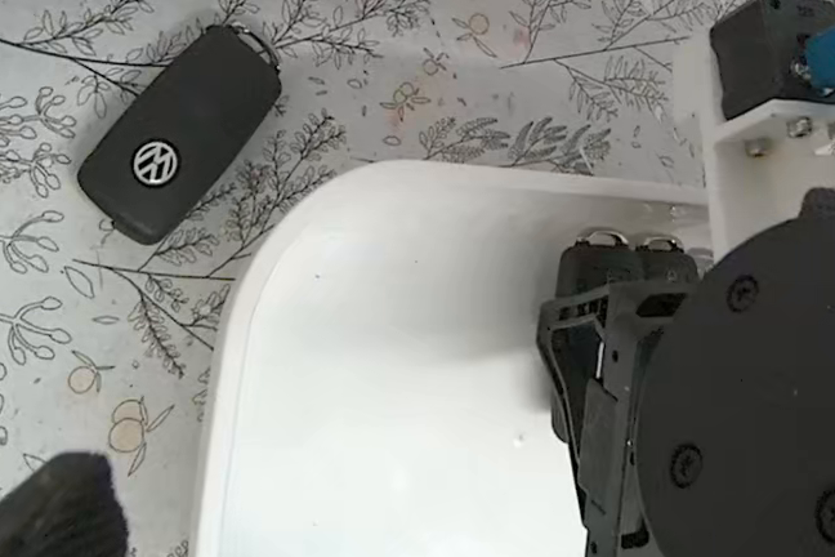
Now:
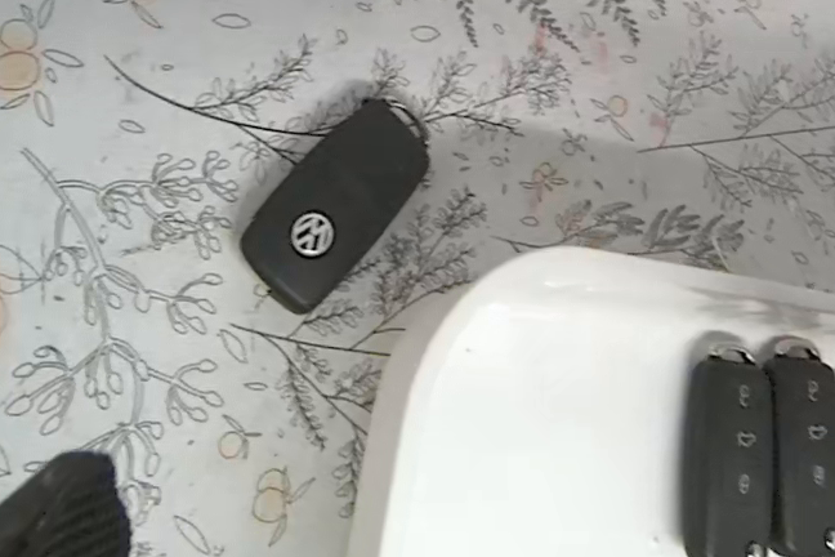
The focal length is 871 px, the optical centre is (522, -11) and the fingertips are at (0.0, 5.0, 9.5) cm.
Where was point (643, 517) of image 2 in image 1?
[515, 416]
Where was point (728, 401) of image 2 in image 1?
[593, 299]
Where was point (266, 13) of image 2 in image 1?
out of view
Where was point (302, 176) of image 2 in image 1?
[145, 107]
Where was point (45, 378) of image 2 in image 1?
out of view
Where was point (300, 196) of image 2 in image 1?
[142, 126]
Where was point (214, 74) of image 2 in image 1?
[43, 8]
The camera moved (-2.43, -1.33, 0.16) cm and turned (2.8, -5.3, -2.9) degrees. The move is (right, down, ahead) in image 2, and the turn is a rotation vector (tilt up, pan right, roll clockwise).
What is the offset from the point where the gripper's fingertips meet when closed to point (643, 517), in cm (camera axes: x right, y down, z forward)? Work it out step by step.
Match in image 1: (515, 416)
Lens distortion: small
Without the rotation = (515, 416) rotated by (-2.8, 5.3, 2.9) degrees = (573, 472)
Shift in x = 573 − 643 = -70 px
Pixels from centre = 573 − 522 = 51 px
Depth = (focal length × move right − pixels from centre × move ahead) ÷ shift = (871 × (-2.43) − 51 × 0.16) ÷ (-70) = (-2116.53 − 8.16) ÷ (-70) = -2124.69 ÷ (-70) = 30.4 cm
Right of the camera ≈ 4.2 cm
Down from the camera ≈ 17.3 cm
Offset = (right, down, depth) − fingertips = (4.2, 17.3, 30.4) − (0.0, 5.0, 9.5) = (4.2, 12.3, 20.9) cm
Would closing now pinch that exact spot? no
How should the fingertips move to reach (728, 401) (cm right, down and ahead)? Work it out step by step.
Match in image 1: (593, 299)
Lens distortion: small
Without the rotation = (593, 299) rotated by (-2.8, 5.3, 2.9) degrees = (660, 357)
Shift in x = 660 − 728 = -68 px
Pixels from centre = 660 − 522 = 138 px
Depth = (focal length × move right − pixels from centre × move ahead) ÷ shift = (871 × (-2.43) − 138 × 0.16) ÷ (-68) = (-2116.53 − 22.08) ÷ (-68) = -2138.61 ÷ (-68) = 31.5 cm
Right of the camera ≈ 7.4 cm
Down from the camera ≈ 13.9 cm
Offset = (right, down, depth) − fingertips = (7.4, 13.9, 31.5) − (0.0, 5.0, 9.5) = (7.4, 8.9, 22.0) cm
Would closing now pinch that exact spot? no
